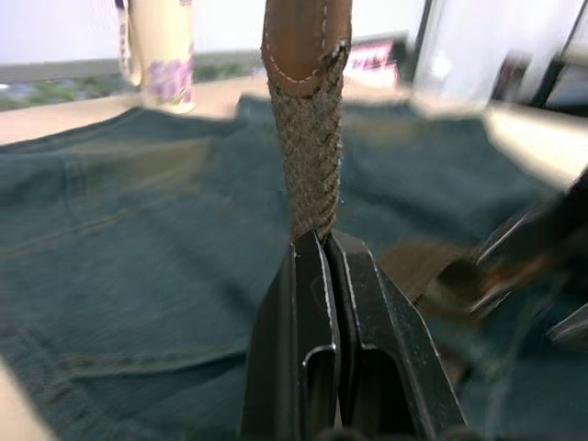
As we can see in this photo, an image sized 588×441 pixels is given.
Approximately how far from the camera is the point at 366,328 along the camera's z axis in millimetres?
62

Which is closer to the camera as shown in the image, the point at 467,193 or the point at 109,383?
the point at 109,383

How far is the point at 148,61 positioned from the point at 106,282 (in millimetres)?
330

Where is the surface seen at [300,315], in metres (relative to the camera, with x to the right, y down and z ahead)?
(0.001, 0.017, 0.064)

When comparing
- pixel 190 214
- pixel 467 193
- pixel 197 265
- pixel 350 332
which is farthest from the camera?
pixel 467 193

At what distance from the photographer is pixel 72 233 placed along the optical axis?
23.2 centimetres

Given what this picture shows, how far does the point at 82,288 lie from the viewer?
0.191m

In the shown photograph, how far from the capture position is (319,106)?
0.079 meters

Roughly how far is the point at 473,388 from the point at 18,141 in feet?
1.469

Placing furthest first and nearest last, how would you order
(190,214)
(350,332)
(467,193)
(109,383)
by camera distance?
(467,193) → (190,214) → (109,383) → (350,332)

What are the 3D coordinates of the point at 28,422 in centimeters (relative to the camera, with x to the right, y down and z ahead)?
(-10.2, 7.8, 13.8)

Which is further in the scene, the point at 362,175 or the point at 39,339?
the point at 362,175

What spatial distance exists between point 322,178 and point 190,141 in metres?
0.275

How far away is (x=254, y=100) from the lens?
50.6 cm

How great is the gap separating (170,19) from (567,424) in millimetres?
489

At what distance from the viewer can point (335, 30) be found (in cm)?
7.4

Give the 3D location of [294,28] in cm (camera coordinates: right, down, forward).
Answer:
(0.0, -4.1, 7.7)

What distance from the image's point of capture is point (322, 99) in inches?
3.08

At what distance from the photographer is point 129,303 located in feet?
0.611

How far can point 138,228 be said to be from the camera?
244 millimetres

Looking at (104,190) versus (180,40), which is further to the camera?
(180,40)

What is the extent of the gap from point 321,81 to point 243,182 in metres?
0.235

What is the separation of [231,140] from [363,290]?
1.025 ft
